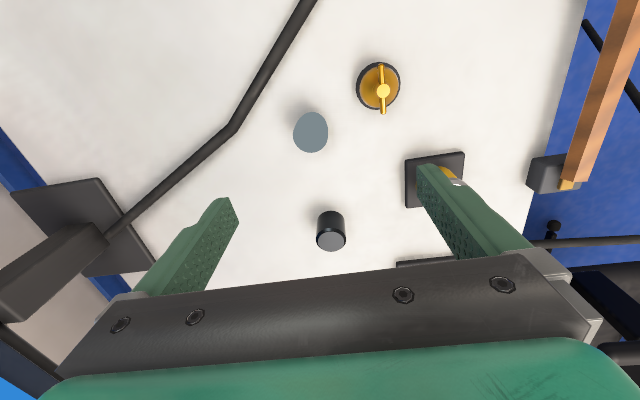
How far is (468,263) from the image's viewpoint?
61 mm

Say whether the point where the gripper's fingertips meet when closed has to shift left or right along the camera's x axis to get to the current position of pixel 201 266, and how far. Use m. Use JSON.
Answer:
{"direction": "left", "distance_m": 0.056}

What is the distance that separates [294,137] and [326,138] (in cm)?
4.3

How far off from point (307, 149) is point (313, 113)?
0.065 m

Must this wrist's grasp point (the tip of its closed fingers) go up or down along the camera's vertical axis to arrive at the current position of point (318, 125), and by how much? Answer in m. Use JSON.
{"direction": "up", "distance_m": 0.095}

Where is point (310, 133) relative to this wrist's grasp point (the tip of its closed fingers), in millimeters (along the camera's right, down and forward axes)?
(-13, -82, 167)

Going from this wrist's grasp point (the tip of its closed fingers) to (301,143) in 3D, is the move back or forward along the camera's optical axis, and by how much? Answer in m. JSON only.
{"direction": "forward", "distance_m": 0.169}

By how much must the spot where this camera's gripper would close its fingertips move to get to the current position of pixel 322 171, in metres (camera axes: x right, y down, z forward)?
(0.003, -0.045, 0.270)

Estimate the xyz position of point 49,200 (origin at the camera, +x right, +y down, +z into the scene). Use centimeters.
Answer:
(-48.6, 0.1, 45.5)

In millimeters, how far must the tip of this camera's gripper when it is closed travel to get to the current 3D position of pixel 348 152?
266

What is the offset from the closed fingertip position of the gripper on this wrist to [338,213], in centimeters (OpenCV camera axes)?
(3.3, 2.7, 30.7)

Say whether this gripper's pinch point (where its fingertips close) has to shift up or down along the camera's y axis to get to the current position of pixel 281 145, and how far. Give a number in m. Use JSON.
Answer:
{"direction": "up", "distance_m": 0.084}

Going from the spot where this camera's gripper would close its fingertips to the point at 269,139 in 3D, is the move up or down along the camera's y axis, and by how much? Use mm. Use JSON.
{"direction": "up", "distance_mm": 93}

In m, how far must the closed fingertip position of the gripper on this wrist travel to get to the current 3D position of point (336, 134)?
0.258

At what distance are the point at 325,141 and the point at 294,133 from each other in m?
0.043

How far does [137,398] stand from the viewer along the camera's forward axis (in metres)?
0.048

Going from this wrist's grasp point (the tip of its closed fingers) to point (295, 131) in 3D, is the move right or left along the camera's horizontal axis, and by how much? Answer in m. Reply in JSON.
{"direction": "left", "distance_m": 0.033}

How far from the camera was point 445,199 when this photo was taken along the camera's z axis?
10.8 centimetres

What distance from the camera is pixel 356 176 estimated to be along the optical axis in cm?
42.5

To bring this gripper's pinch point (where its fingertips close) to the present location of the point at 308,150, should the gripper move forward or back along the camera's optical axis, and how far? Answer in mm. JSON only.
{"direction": "forward", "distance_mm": 192}
